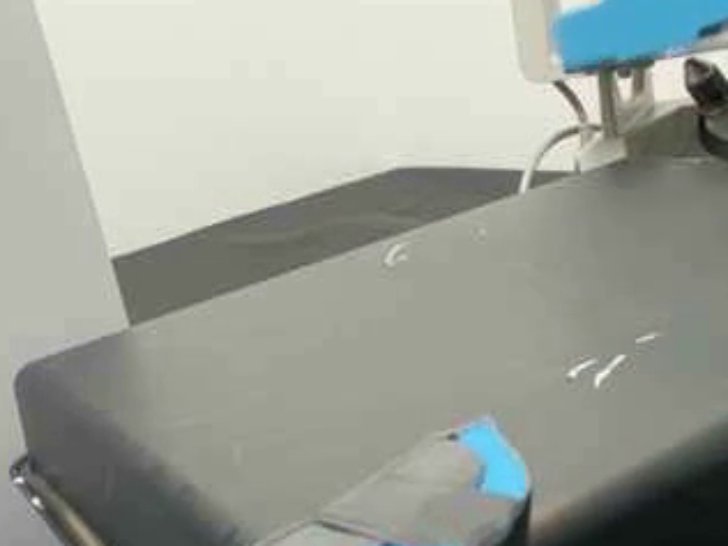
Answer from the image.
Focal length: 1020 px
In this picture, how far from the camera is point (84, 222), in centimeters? The camera is 49 cm from point (84, 222).
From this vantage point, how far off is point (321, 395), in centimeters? Approximately 34 cm.
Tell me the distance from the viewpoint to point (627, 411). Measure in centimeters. About 29 cm.
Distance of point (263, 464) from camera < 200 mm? No.
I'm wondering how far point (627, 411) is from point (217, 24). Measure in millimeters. ~1168 mm
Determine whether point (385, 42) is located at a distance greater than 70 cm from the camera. Yes.
